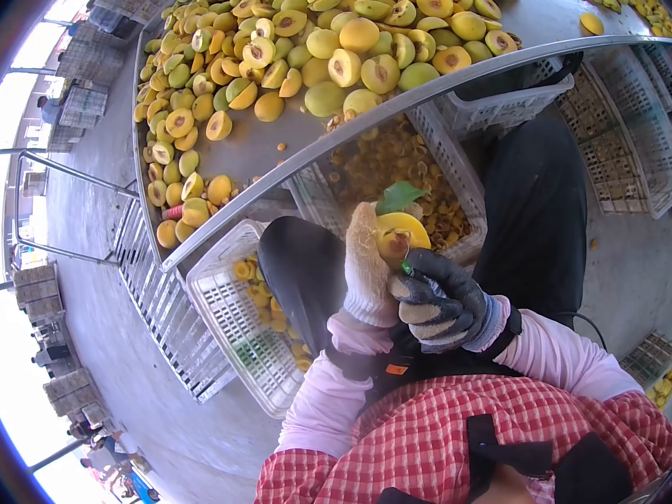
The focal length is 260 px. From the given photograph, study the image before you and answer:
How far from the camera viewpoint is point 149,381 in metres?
1.479

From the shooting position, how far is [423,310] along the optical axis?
0.230 metres

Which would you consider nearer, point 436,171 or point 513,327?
point 513,327

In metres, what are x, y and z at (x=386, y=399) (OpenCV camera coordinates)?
(0.066, 0.205, 0.312)

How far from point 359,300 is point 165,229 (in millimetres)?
445

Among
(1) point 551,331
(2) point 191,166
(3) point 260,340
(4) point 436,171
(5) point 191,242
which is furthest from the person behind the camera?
(3) point 260,340

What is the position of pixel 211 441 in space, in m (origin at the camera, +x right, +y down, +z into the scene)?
(-0.890, 1.286, 1.264)

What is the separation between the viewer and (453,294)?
0.777ft

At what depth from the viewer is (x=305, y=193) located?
56.9 centimetres

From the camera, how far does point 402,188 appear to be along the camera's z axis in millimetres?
254

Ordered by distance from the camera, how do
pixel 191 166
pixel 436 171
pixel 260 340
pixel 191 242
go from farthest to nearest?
1. pixel 260 340
2. pixel 436 171
3. pixel 191 166
4. pixel 191 242

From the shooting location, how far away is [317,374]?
0.981 feet

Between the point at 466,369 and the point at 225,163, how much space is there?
0.522m

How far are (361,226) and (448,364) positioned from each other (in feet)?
0.673

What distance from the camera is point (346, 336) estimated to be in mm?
272

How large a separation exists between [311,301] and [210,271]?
444mm

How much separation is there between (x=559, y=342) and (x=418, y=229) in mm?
228

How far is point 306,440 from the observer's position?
0.810 ft

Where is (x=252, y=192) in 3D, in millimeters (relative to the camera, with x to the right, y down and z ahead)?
(-126, -88, 371)

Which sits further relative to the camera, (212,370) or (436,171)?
(212,370)

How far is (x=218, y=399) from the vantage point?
1.127 m

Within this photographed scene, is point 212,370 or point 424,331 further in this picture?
point 212,370

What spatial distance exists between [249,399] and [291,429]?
37.58 inches
